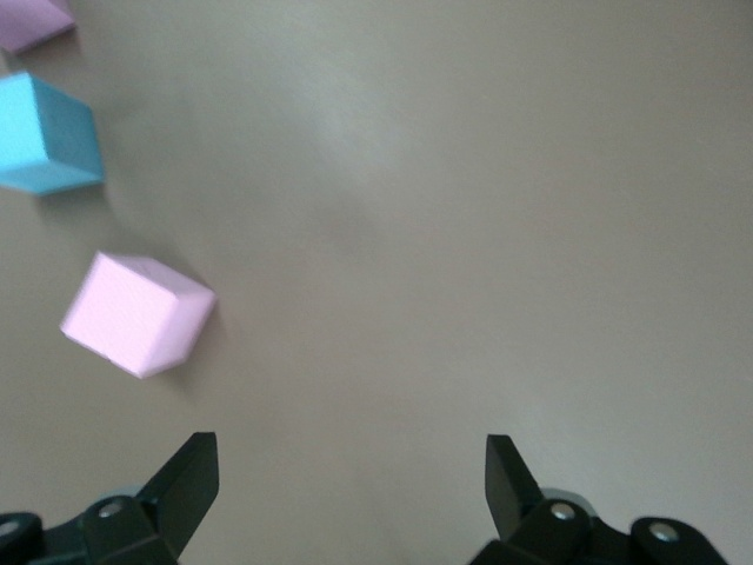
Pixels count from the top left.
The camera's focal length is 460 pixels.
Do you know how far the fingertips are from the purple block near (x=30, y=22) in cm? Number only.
41.6
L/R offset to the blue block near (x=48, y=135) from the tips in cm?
left 22.0
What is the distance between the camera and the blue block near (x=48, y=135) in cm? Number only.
31.3
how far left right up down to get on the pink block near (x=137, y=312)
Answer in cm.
left 15.1, then up 3.3
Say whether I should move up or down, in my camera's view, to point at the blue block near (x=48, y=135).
up
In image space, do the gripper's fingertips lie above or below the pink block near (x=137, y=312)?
below
